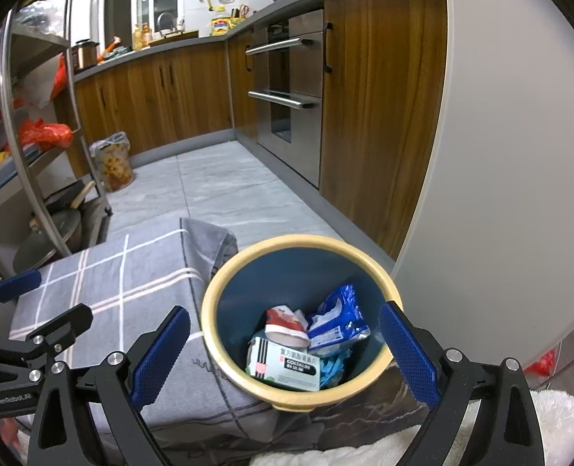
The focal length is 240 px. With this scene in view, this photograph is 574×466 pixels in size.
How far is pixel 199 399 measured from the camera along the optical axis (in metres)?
0.214

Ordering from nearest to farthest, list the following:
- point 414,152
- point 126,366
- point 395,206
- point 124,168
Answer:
point 126,366, point 414,152, point 395,206, point 124,168

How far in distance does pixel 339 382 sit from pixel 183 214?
83.4cm

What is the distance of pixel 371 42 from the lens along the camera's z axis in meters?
0.371

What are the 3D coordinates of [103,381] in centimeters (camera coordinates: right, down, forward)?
(-5.8, 4.6, 4.8)

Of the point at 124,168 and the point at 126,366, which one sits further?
the point at 124,168

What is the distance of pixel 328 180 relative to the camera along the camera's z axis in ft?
2.396

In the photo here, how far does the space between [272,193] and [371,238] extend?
1.707 feet

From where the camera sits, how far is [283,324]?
40.9 centimetres

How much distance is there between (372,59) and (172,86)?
131.9cm

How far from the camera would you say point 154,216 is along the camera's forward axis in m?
0.911

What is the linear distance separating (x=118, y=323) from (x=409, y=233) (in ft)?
1.611

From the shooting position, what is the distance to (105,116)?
1058 millimetres

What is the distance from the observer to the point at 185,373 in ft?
0.776

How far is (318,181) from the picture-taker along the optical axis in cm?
78.7

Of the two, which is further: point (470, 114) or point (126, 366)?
point (470, 114)

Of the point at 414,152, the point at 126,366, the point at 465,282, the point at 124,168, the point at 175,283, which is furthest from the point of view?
the point at 124,168

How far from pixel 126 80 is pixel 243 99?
778mm

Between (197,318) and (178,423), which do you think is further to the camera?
(197,318)

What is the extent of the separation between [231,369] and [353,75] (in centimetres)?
61.4

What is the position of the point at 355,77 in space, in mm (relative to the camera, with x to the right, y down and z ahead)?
(160, -368, 465)

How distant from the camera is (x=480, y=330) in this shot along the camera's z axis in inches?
9.69

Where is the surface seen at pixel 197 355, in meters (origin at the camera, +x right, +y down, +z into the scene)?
(-0.111, 0.153, 0.257)
